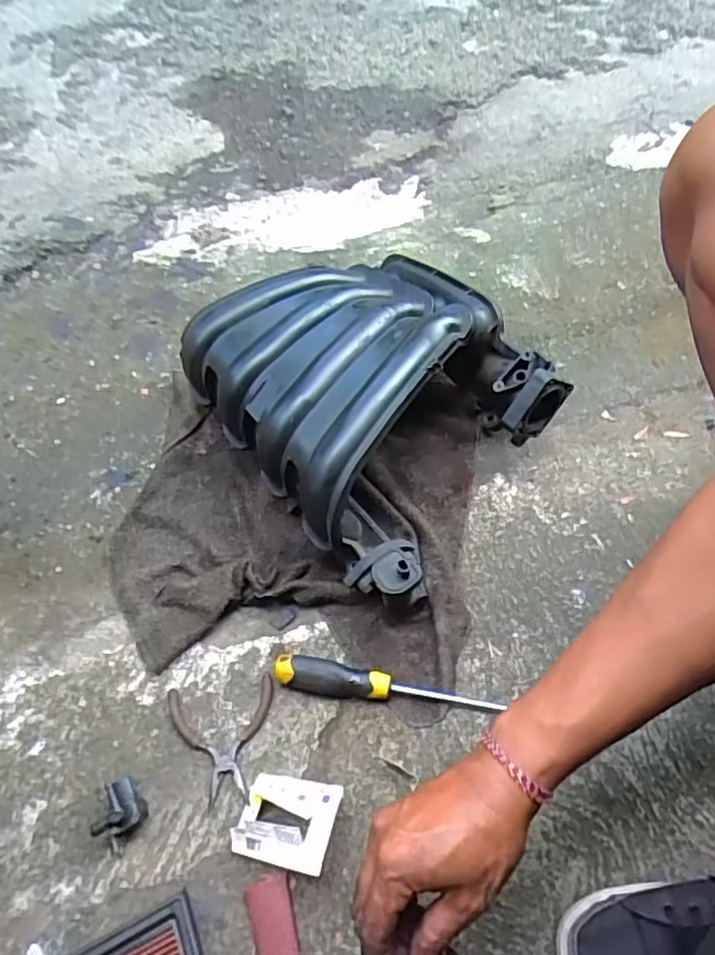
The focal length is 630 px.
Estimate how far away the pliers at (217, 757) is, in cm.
59.7
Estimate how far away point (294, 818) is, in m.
0.520
